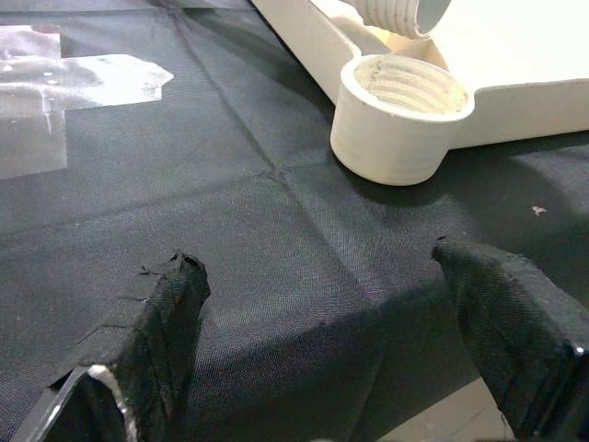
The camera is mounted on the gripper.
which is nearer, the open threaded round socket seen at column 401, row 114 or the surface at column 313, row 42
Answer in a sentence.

When the open threaded round socket seen at column 401, row 114 and the surface at column 313, row 42 are compared by distance to the camera, the closer is the open threaded round socket seen at column 401, row 114.

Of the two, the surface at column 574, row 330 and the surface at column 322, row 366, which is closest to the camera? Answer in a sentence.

The surface at column 574, row 330 and the surface at column 322, row 366 differ in depth, and the closer of them is the surface at column 574, row 330.

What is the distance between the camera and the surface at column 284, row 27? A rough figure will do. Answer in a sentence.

The picture puts the surface at column 284, row 27 at a depth of 240 mm.

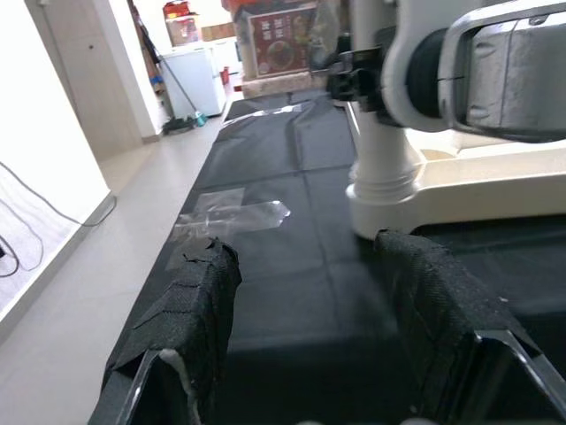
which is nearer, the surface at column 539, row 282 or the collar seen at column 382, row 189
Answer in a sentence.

When the surface at column 539, row 282 and the collar seen at column 382, row 189 are compared by distance to the camera, the closer is the surface at column 539, row 282.

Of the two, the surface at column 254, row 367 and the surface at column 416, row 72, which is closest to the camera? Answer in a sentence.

The surface at column 254, row 367 and the surface at column 416, row 72 differ in depth, and the closer of them is the surface at column 416, row 72.

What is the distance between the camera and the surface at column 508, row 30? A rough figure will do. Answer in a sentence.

The picture puts the surface at column 508, row 30 at a depth of 127 mm.

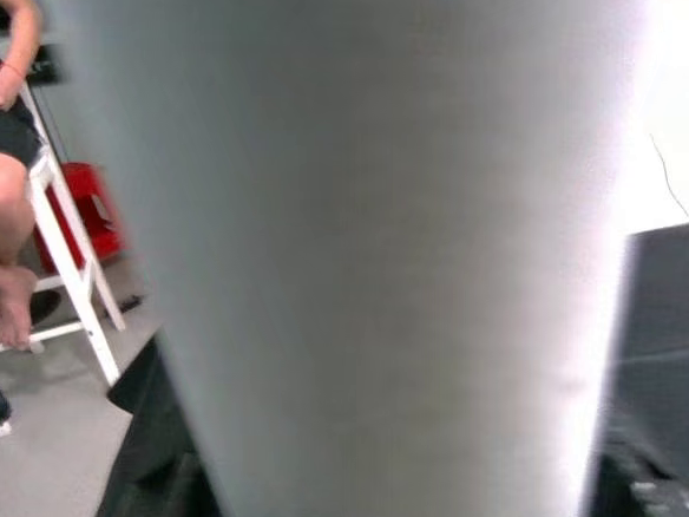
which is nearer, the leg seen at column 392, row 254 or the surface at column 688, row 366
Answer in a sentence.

When the leg seen at column 392, row 254 and the surface at column 688, row 366 are compared by distance to the camera, the closer is the leg seen at column 392, row 254.

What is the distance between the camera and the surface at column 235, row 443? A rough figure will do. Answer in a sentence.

The picture puts the surface at column 235, row 443 at a depth of 61 mm.

